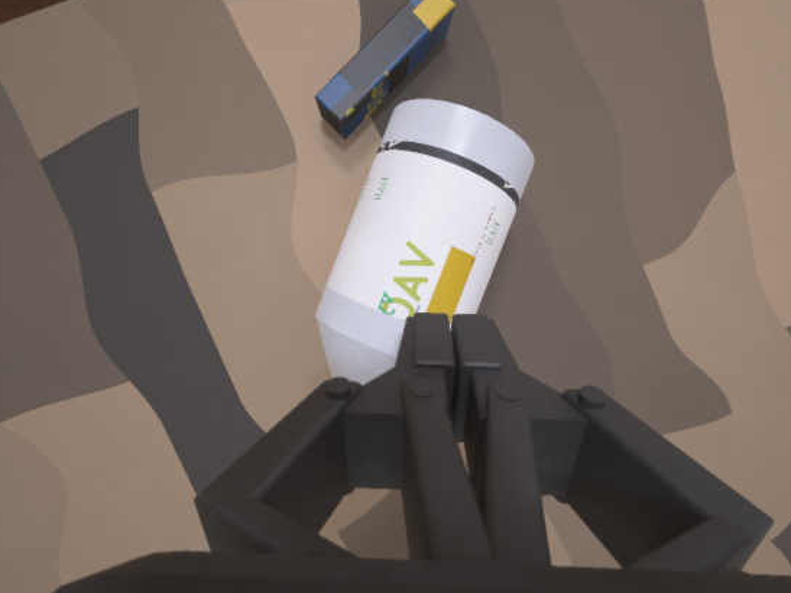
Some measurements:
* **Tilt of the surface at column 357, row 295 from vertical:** 56°
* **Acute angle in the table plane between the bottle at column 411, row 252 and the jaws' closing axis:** 70°
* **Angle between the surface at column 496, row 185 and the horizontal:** 29°
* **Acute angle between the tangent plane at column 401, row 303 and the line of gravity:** 86°
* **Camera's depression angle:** 86°
